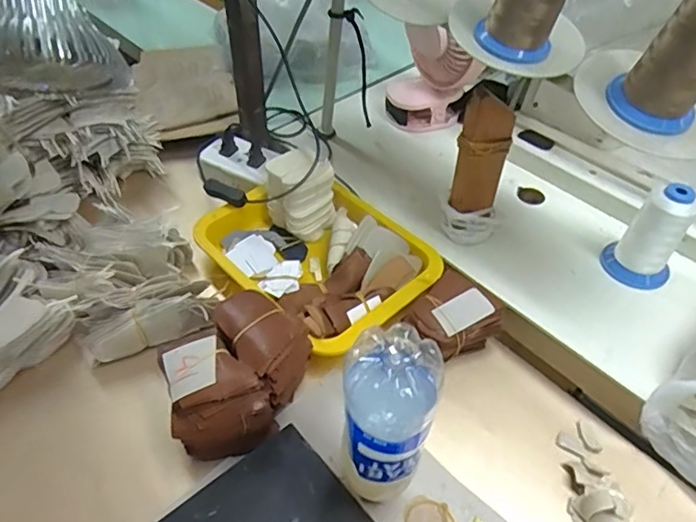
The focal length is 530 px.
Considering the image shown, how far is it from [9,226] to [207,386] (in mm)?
324

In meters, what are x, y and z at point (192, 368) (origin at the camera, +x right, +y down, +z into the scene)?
(-0.132, 0.091, 0.448)

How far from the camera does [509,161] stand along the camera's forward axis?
0.724 meters

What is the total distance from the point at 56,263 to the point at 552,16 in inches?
21.37

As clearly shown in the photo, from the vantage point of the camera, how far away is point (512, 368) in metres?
0.562

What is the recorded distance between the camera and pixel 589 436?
0.511 m

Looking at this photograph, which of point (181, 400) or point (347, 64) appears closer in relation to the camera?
point (181, 400)

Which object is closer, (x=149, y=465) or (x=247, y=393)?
(x=247, y=393)

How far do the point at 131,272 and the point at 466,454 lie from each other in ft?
1.265

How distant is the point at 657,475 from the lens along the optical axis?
0.494 meters

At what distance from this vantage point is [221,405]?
1.426 ft

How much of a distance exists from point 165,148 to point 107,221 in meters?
0.188

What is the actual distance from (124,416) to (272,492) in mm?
179

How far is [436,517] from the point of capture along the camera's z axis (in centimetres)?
45.5

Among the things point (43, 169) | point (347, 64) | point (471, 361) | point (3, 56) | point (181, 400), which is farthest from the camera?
point (347, 64)

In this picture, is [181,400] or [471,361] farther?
[471,361]

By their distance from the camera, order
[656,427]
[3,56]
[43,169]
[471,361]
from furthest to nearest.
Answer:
1. [43,169]
2. [471,361]
3. [656,427]
4. [3,56]

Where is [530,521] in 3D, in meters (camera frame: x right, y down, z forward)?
(0.154, 0.221, 0.461)

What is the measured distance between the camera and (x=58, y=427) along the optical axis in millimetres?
514

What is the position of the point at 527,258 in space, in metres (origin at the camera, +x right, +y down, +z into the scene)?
(0.205, -0.002, 0.623)

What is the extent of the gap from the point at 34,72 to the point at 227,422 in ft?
0.961

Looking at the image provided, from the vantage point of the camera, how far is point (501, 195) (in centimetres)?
67.6

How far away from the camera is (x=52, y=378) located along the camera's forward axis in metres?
0.529
